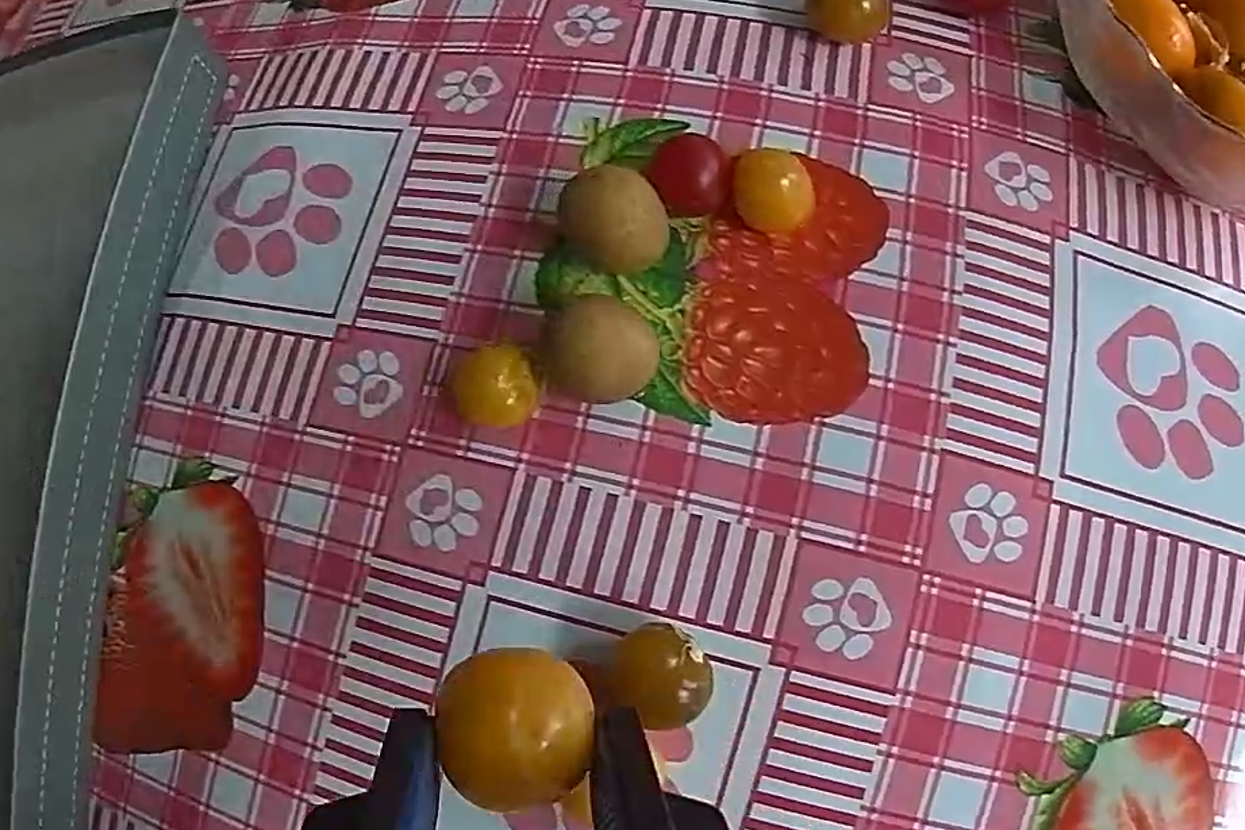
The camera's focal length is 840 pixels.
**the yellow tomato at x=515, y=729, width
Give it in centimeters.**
2.2 centimeters

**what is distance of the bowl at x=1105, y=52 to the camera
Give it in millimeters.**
142 millimeters

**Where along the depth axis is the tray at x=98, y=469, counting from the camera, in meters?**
0.217 meters

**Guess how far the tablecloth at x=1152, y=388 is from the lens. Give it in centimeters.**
16.2 centimeters

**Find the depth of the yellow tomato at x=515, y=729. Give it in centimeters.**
11.2 centimeters

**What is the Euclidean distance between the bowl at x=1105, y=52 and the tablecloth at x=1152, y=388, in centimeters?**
8.7 centimeters

